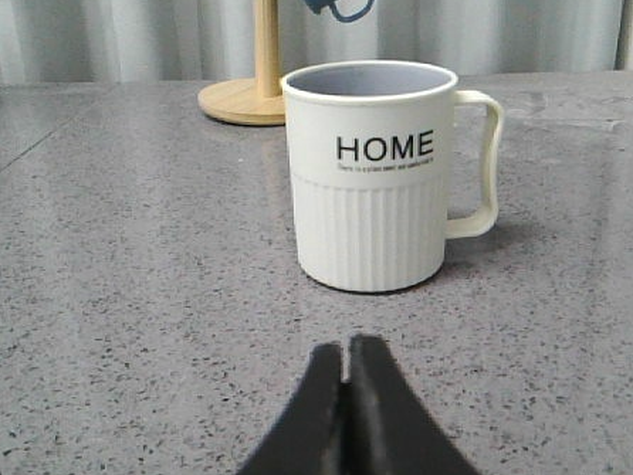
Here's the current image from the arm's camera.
Query: At what distance from the camera does the cup at [371, 177] appear?
(a) 30 centimetres
(b) 50 centimetres
Result: a
Query: Report the depth value at the wooden mug tree at [263, 9].
(a) 13 centimetres
(b) 28 centimetres
(c) 60 centimetres
Result: c
Query: What distance separates the spot at pixel [416, 169] from the camera?
(a) 31 centimetres
(b) 52 centimetres
(c) 88 centimetres
(d) 148 centimetres
Result: a
Query: Of the spot at pixel [104, 166] and the spot at pixel [572, 328], which is a longer way from the camera?
(a) the spot at pixel [104, 166]
(b) the spot at pixel [572, 328]
Result: a
Query: For this image, determine the depth of the spot at pixel [220, 85].
(a) 68 centimetres
(b) 35 centimetres
Result: a
Query: Which one is closer up, the spot at pixel [459, 14] or the spot at pixel [338, 152]?
(a) the spot at pixel [459, 14]
(b) the spot at pixel [338, 152]
Result: b
